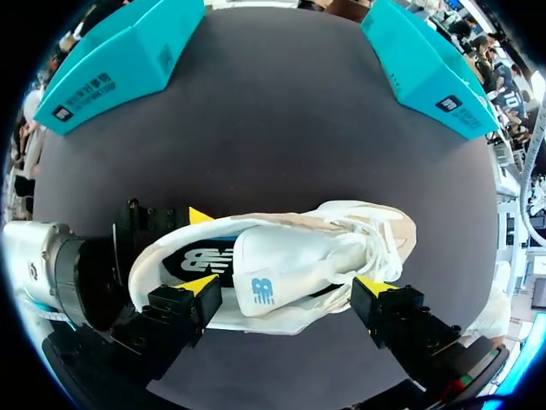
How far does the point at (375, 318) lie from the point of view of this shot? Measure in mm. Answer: 68
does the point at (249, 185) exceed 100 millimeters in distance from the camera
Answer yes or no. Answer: yes
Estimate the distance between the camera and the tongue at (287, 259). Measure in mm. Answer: 120
